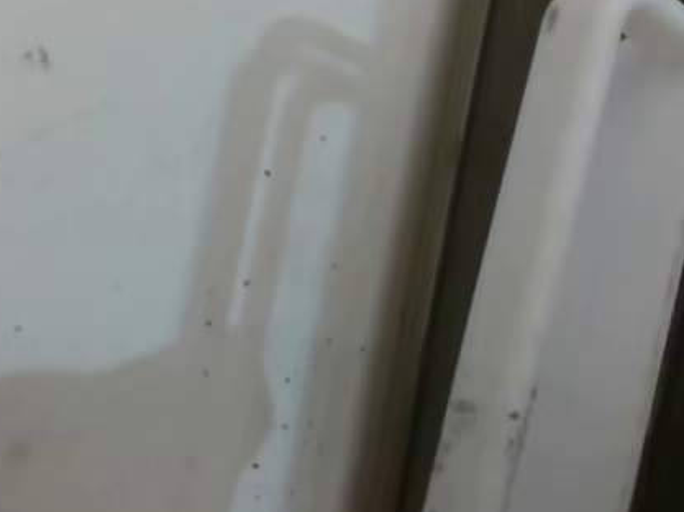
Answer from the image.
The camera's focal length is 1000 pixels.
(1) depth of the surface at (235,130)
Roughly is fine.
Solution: 7 inches
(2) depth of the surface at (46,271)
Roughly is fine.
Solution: 6 inches
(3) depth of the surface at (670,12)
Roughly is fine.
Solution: 6 inches
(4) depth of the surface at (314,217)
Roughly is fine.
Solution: 8 inches
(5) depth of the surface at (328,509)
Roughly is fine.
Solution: 8 inches
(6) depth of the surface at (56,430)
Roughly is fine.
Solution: 6 inches
